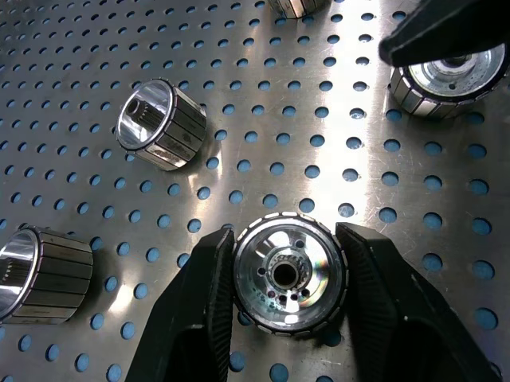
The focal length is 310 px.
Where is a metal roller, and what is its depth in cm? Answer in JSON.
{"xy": [45, 264], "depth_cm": 11.9}
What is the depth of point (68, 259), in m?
0.13
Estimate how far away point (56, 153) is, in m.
0.18
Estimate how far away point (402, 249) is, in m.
0.11
